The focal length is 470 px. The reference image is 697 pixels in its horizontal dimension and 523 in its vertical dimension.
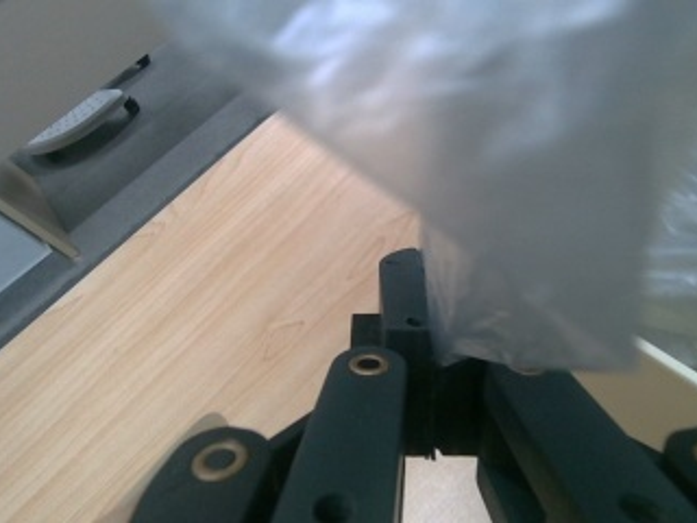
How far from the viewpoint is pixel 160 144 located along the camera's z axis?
63.16 inches

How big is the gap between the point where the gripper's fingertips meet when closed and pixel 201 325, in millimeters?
231

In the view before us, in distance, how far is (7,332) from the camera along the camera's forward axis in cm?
132.1

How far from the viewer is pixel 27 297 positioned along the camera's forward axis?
1.341 meters

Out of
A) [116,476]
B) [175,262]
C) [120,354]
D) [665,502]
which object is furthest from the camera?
[175,262]

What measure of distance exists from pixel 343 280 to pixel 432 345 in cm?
21.4

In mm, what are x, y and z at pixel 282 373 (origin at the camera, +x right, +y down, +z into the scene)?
(-38, 64, 272)

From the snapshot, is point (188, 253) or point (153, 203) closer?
point (188, 253)

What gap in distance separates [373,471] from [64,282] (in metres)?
1.533

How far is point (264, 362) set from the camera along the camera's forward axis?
280 mm

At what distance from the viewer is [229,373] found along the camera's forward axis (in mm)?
284

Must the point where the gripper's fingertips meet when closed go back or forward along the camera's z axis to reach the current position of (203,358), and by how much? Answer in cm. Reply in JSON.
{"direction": "forward", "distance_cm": 18.4}

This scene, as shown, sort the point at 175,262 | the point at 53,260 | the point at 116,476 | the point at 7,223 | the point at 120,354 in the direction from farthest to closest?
the point at 53,260 → the point at 7,223 → the point at 175,262 → the point at 120,354 → the point at 116,476

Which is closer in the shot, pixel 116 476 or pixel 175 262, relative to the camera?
pixel 116 476

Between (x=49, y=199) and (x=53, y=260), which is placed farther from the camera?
(x=49, y=199)

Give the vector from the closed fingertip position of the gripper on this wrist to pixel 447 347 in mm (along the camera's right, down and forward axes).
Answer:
(2, 7, -34)

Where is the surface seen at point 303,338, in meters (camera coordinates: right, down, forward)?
(-0.026, 0.045, 0.280)

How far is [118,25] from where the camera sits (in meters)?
1.219

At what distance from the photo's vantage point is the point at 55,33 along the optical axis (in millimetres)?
1145

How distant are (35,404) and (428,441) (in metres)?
0.335

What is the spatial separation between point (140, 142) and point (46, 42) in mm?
522

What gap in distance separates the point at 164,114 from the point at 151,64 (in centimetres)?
39.9

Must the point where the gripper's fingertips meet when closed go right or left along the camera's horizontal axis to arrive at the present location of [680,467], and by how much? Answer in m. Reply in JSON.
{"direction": "right", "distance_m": 0.022}

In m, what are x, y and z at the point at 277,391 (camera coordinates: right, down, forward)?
(-0.039, 0.072, 0.266)

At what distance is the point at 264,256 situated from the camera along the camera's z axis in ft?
1.080

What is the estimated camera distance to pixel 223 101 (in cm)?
162.8

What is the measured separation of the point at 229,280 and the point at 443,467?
0.186 metres
